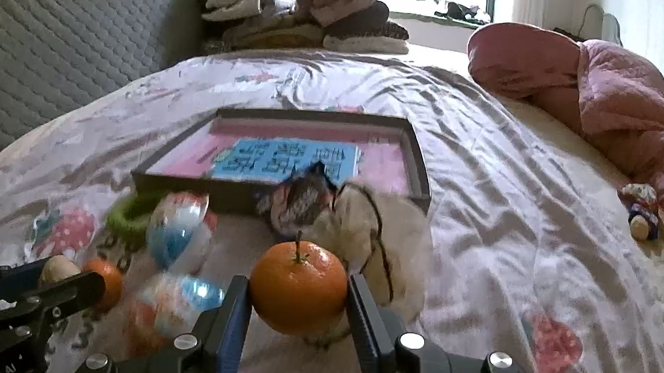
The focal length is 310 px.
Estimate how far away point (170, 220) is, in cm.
19.1
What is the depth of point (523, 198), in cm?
28.3
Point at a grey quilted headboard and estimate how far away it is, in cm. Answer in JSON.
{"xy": [100, 4], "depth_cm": 69.8}
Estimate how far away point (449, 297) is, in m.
0.188
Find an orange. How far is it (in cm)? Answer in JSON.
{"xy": [298, 282], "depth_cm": 10.6}
